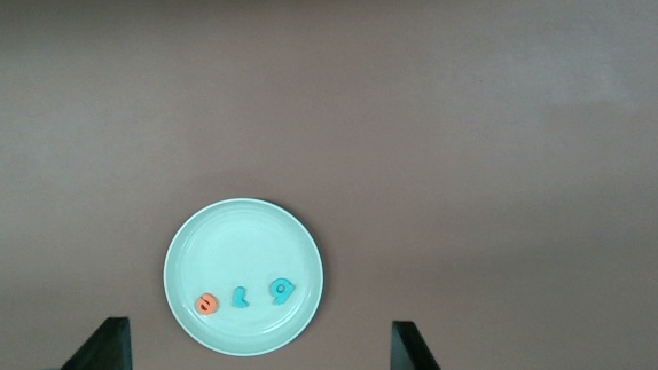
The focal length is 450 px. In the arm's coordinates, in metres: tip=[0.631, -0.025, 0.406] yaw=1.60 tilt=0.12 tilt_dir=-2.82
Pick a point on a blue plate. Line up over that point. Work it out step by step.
Blue plate: pixel (243, 278)
Where the gripper would land: (293, 217)
Gap right in the picture ≈ -0.066 m
Gap up in the picture ≈ -0.081 m
Picture right, in the arm's axes = (cos(yaw), sin(yaw)) = (cos(1.60), sin(1.60)) = (-0.029, 1.000)
Picture up, in the arm's axes = (-sin(yaw), cos(yaw)) = (-1.000, -0.029)
Move = gap right × picture right + gap up × picture up = -0.066 × (-0.029, 1.000) + (-0.081) × (-1.000, -0.029) = (0.083, -0.064) m
Goal = tip + move = (0.631, -0.025) + (0.083, -0.064) = (0.714, -0.089) m
Length of the move = √(0.083² + (-0.064)²) = 0.105 m
Already lined up (within 0.02 m)? 0.105 ≥ 0.02, so no
